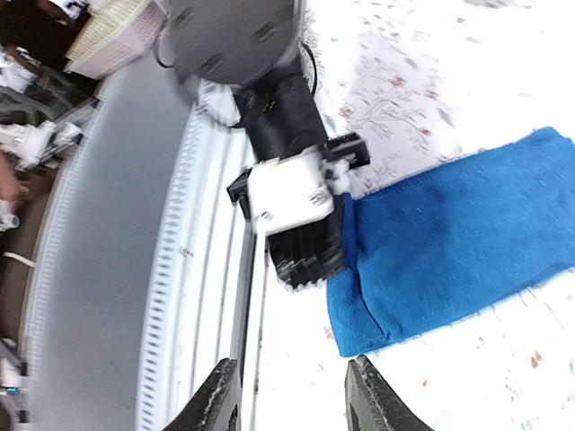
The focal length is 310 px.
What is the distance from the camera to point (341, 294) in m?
0.248

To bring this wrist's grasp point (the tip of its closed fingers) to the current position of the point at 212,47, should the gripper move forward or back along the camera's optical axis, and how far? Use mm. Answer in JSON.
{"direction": "forward", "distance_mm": 19}

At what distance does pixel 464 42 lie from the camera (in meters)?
0.314

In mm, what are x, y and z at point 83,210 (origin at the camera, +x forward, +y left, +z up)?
(492, 391, 5)

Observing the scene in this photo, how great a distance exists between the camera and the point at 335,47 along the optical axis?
0.393 m

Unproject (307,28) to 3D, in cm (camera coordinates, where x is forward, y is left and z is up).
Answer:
(43.7, -3.0, 30.1)

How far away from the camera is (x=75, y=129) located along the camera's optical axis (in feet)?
2.112

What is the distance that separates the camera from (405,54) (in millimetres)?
341

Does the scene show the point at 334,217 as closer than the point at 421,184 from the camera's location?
Yes

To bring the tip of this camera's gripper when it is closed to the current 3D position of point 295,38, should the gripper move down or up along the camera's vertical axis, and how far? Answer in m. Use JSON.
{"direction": "up", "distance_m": 0.124}

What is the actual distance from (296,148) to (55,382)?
1.847 feet

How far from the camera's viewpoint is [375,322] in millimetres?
232

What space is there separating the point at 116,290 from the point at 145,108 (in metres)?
0.350

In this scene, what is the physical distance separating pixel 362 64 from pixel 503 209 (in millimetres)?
253

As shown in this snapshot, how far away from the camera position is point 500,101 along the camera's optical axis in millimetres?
269

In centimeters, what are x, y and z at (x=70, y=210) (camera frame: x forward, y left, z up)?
(51.8, 44.8, 0.5)

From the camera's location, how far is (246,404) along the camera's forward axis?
25.6 cm

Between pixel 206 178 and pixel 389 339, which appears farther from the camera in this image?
pixel 206 178

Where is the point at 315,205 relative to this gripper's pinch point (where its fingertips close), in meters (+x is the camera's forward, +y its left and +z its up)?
(0.049, -0.011, 0.056)

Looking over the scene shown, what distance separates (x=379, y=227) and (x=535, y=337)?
0.575ft

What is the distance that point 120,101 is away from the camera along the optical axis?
603 mm

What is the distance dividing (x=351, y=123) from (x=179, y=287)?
273 millimetres

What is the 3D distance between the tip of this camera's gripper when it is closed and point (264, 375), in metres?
0.198

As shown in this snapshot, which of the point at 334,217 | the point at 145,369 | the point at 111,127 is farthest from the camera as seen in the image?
the point at 111,127

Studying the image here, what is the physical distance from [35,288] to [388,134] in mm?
718

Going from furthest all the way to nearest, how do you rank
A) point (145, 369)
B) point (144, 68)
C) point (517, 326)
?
point (144, 68) > point (145, 369) > point (517, 326)

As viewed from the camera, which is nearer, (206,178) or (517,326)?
(517,326)
